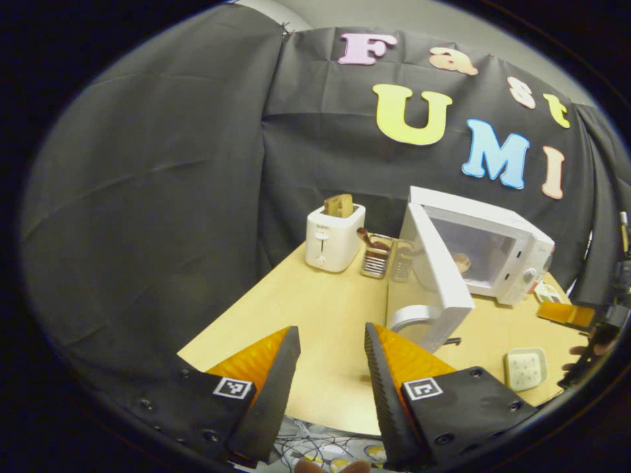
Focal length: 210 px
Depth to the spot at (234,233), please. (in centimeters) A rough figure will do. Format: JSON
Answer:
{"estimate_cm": 86}
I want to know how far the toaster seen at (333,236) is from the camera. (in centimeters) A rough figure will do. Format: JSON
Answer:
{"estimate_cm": 56}
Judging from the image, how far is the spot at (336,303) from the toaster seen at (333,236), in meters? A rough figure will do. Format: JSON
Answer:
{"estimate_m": 0.20}
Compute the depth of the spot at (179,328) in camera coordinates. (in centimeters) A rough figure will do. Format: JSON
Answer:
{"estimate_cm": 62}
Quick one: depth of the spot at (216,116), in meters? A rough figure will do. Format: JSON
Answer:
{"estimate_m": 0.59}
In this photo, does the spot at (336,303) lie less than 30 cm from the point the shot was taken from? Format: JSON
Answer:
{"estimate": false}
